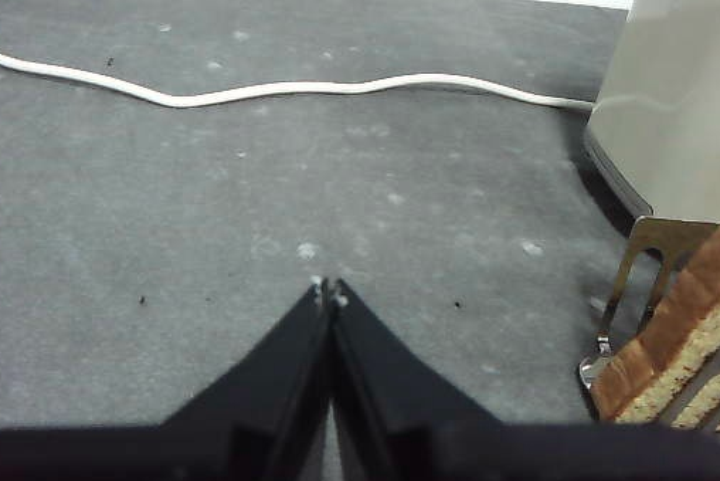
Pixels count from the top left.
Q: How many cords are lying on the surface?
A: There is one cord.
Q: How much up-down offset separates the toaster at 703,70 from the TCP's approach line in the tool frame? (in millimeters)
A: up by 8
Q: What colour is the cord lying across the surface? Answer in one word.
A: White
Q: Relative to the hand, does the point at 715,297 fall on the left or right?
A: right
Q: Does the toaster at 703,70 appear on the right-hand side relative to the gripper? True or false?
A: True.
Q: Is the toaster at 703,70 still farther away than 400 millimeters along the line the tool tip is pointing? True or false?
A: False.
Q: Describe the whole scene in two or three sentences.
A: A dark gripper points over a grey, speckled surface with a few small crumbs on it. A cord runs across the far part of the surface to a pale appliance on the right. In front of the appliance are a slotted metal utensil and something that looks like sliced bread.
